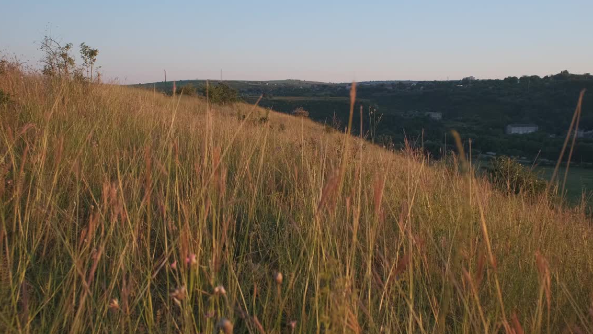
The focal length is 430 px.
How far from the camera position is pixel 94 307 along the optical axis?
1287 millimetres

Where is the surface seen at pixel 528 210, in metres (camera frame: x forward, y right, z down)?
(3.05, 1.65, 0.31)

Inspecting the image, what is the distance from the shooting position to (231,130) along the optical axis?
4.30 m

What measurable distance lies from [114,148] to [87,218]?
966mm

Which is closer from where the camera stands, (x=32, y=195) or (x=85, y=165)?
(x=32, y=195)

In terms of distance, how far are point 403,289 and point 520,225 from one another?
1139 mm

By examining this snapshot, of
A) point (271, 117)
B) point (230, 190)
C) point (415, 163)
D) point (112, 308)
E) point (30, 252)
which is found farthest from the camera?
point (271, 117)

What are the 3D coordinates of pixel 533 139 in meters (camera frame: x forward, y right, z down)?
(28.60, 15.82, -1.83)

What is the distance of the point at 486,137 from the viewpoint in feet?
61.1

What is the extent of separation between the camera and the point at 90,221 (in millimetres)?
1106

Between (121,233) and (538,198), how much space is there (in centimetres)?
316

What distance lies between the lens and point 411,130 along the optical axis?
22425 millimetres

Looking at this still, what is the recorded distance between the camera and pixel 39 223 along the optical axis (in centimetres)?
168

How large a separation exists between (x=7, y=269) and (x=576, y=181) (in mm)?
27001

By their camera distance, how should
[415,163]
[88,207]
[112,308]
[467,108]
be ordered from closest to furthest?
[112,308] < [88,207] < [415,163] < [467,108]

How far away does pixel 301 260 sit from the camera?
69.4 inches

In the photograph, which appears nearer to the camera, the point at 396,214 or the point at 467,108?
the point at 396,214

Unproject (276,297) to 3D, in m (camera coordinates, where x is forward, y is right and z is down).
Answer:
(1.26, -0.06, 0.38)

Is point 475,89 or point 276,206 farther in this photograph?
point 475,89

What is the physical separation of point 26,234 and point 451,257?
5.76 feet

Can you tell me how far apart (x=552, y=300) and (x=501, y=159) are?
7.97 meters

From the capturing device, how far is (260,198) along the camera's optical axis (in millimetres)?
2607

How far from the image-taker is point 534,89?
2385 inches
